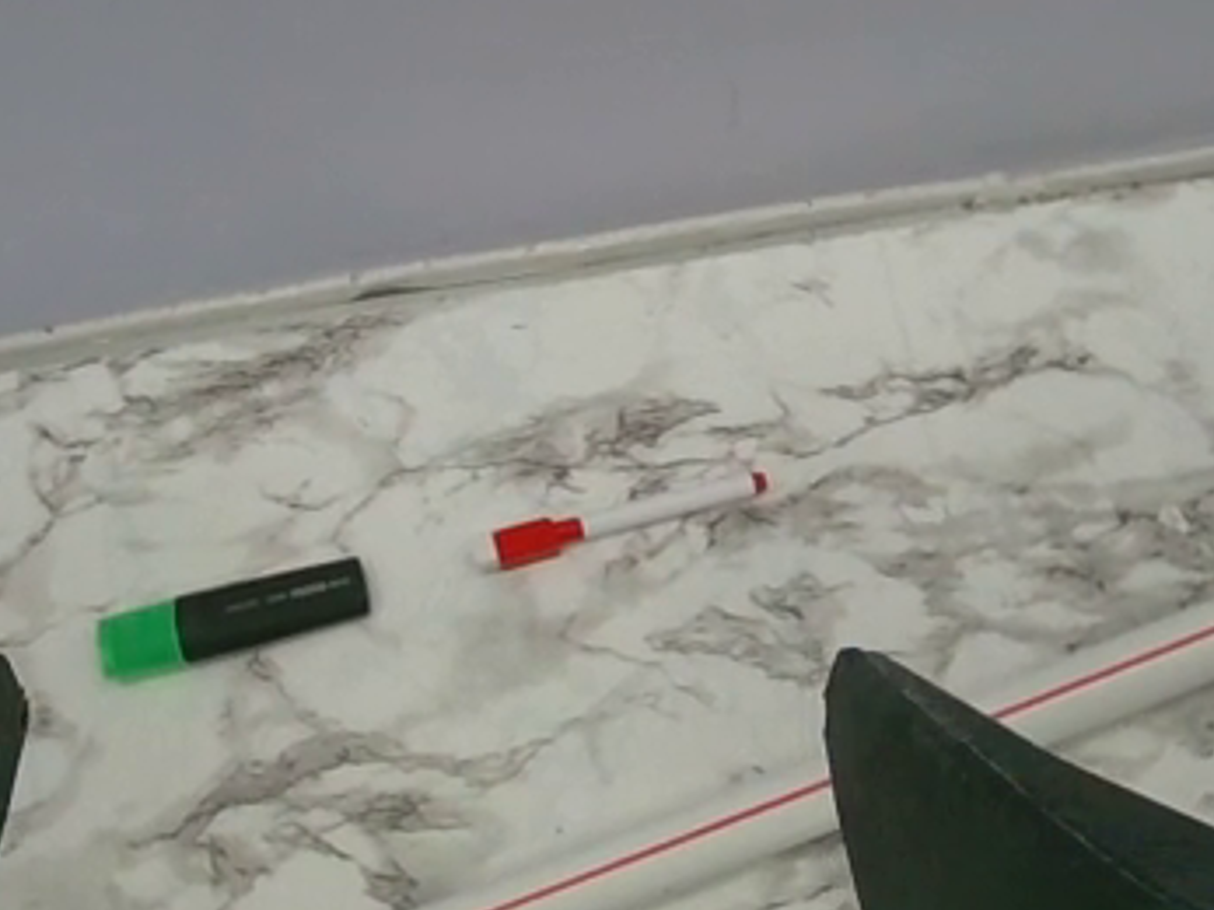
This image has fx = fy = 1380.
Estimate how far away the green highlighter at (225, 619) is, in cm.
52.3
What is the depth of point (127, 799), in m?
0.511
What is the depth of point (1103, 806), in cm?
9.8
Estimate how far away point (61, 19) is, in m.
0.468
